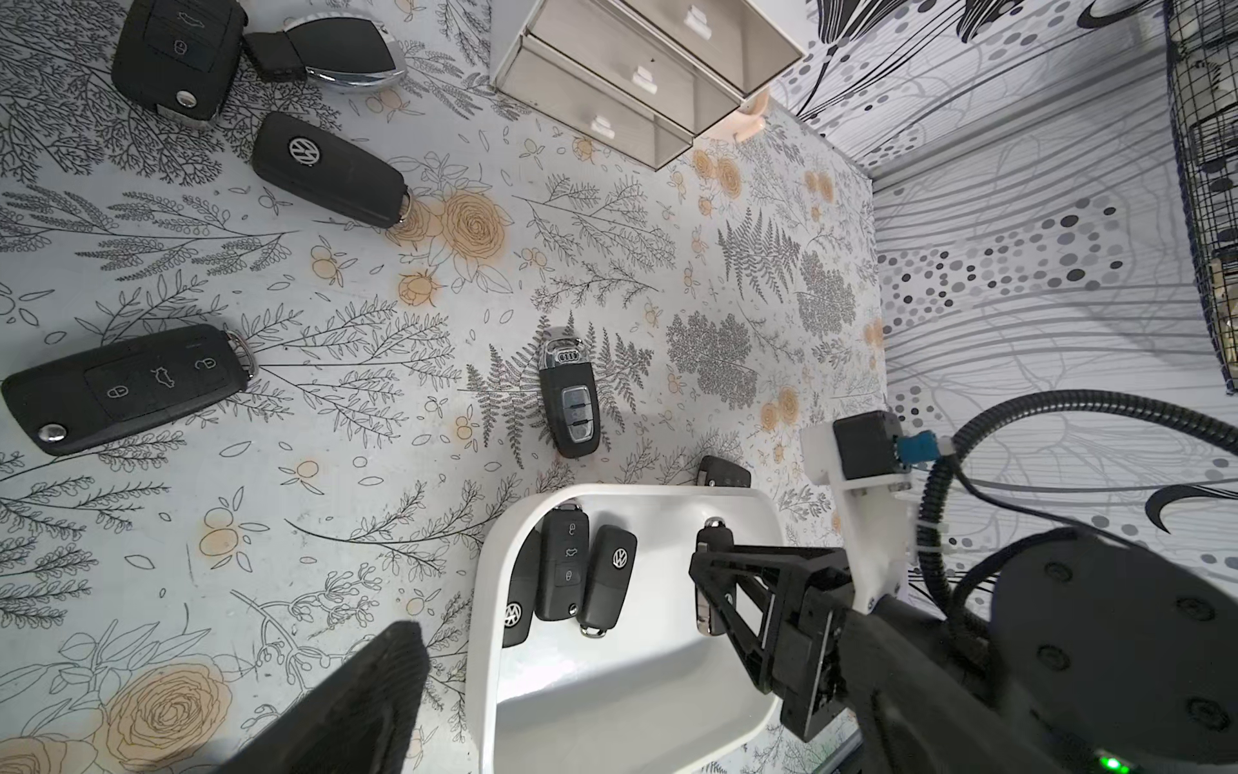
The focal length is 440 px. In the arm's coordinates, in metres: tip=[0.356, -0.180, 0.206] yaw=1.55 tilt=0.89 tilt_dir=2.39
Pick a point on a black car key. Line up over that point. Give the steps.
Black car key: pixel (195, 377)
Spot straight below the gripper: (407, 528)
Error right in the picture: about -0.092 m
Error up in the picture: about 0.069 m
Picture right, in the arm's axes = (cos(yaw), sin(yaw)) = (cos(1.55), sin(1.55)) = (0.021, 1.000)
Picture up, in the arm's axes = (-sin(yaw), cos(yaw)) = (-1.000, 0.021)
Move = error right * picture right + error up * picture up = -0.092 * (0.021, 1.000) + 0.069 * (-1.000, 0.021) = (-0.071, -0.091) m
New position = tip + move = (0.356, -0.180) + (-0.071, -0.091) = (0.285, -0.271) m
Length of the move = sqrt((-0.071)^2 + (-0.091)^2) = 0.115 m
Lined up already (within 0.02 m)? 0.115 >= 0.02, so no
